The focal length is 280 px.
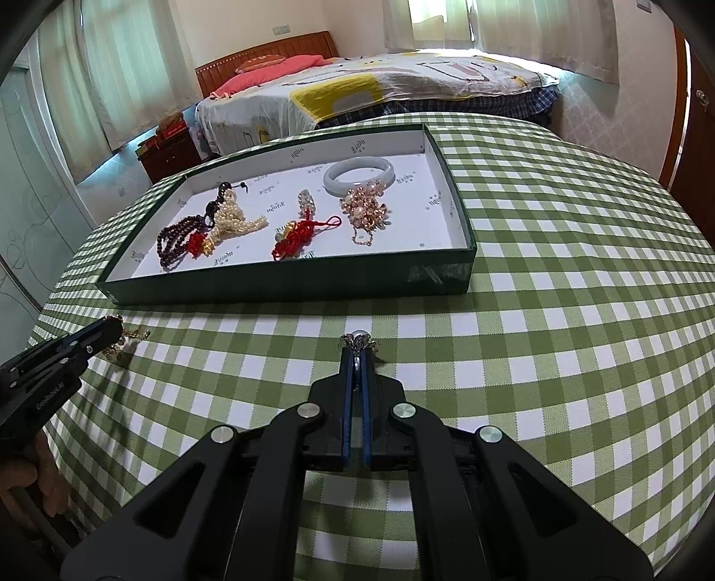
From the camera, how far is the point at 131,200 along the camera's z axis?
70.65 inches

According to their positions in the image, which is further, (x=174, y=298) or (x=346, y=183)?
(x=346, y=183)

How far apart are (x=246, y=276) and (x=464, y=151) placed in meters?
0.272

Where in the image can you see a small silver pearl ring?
(359, 341)

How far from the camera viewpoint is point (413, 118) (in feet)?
1.390

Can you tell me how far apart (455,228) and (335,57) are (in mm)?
2984

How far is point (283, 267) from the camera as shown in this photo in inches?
5.65

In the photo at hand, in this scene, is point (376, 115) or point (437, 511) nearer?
point (437, 511)

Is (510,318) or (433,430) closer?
(433,430)

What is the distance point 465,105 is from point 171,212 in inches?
33.84

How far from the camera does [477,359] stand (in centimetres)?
12.6

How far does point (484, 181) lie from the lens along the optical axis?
0.230 m

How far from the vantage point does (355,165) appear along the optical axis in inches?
10.79

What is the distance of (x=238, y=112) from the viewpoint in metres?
0.751

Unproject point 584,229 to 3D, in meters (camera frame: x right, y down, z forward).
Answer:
(0.192, -0.049, 0.169)

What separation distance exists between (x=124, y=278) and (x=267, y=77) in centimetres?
203.8

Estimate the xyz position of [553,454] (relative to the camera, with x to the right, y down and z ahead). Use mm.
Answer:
(90, 76, 84)

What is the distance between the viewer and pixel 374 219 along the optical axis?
19.9 cm
